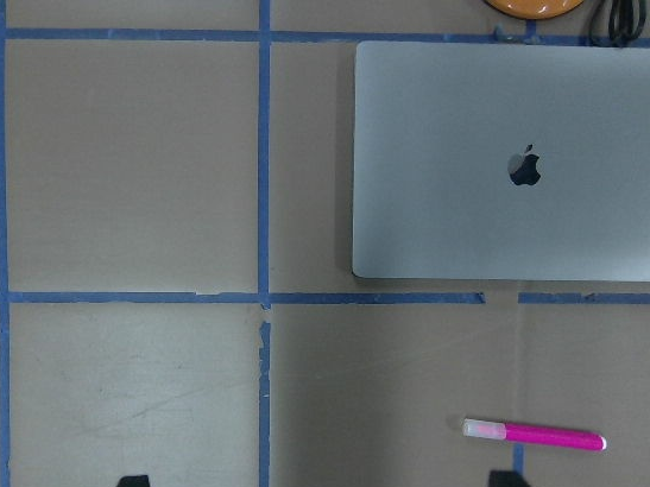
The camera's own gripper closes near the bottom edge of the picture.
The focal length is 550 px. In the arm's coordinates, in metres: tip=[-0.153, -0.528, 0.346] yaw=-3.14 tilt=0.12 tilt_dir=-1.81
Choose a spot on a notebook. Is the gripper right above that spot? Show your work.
Notebook: pixel (503, 155)
Where the gripper would land: (278, 351)
Gap right in the image ≈ 0.206 m
Gap up in the image ≈ 0.176 m
Image right, in the arm's axes = (cos(yaw), sin(yaw)) = (cos(-3.14), sin(-3.14)) = (-1.000, -0.002)
Image up, in the arm's axes = (-sin(yaw), cos(yaw)) = (0.002, -1.000)
Move = gap right * image right + gap up * image up = 0.206 * (-1.000, -0.002) + 0.176 * (0.002, -1.000) = (-0.206, -0.176) m
Target = tip + move = (-0.153, -0.528) + (-0.206, -0.176) = (-0.359, -0.704) m
Distance to move = sqrt((-0.206)^2 + (-0.176)^2) = 0.271 m
Lined up (within 0.02 m)? 0.271 >= 0.02, so no
